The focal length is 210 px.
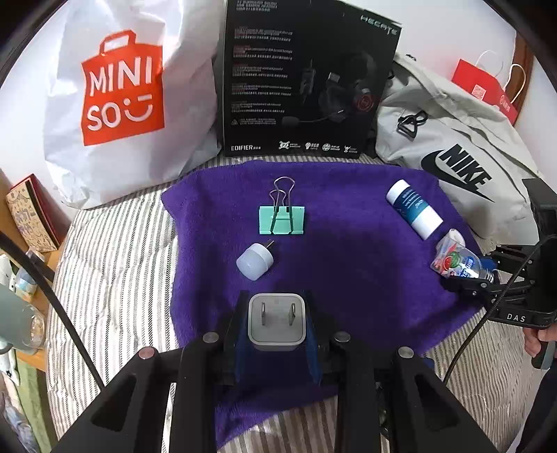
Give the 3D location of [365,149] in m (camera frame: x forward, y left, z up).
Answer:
(0.327, -0.157, 0.161)

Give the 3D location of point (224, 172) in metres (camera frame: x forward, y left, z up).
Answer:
(0.201, 0.051, 0.069)

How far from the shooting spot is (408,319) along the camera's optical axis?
0.530 ft

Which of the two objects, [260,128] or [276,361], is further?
[260,128]

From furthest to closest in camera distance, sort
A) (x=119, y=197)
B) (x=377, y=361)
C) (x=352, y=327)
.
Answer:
1. (x=119, y=197)
2. (x=352, y=327)
3. (x=377, y=361)

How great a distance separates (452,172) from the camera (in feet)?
0.742

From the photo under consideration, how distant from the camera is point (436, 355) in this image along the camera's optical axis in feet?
0.471

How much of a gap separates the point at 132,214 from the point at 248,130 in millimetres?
174

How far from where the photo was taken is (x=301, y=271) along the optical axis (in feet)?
0.595

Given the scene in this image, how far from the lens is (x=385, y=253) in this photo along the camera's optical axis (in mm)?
201

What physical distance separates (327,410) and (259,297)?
11.1 cm

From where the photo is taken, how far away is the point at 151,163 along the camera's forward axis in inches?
7.23

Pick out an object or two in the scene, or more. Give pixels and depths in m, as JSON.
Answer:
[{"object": "towel", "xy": [348, 278], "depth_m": 0.181}]

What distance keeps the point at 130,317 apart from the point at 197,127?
0.672 feet

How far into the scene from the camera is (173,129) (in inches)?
6.75

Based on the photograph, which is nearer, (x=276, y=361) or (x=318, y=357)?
(x=318, y=357)

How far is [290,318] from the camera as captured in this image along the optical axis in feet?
0.321

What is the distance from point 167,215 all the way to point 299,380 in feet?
0.657
